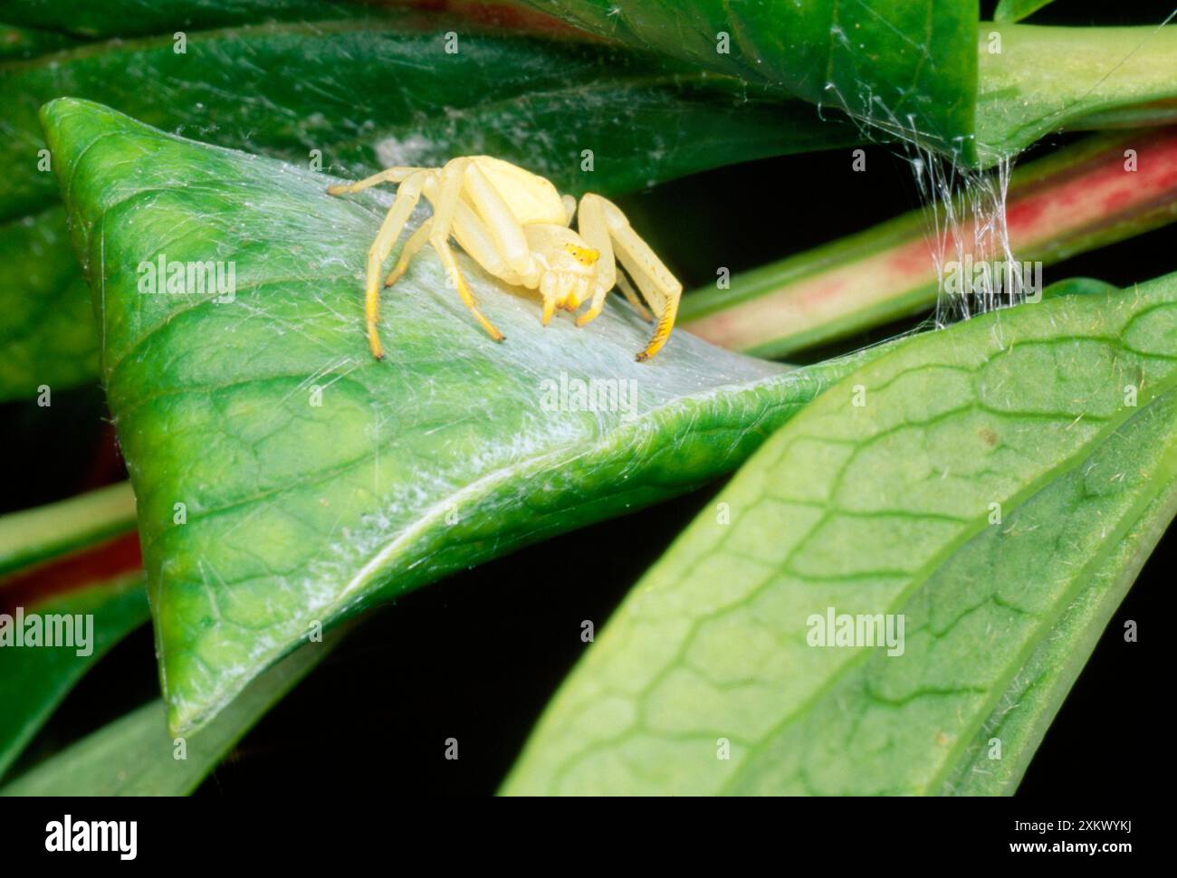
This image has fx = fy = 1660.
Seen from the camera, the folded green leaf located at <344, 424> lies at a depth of 0.07 metres.
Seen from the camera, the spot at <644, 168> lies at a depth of 0.10 metres.
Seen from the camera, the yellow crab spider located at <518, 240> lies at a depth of 0.09 metres.
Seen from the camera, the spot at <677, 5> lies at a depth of 0.08 metres.
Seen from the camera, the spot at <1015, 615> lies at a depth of 0.07 metres.
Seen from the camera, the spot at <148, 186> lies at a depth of 0.08 metres.
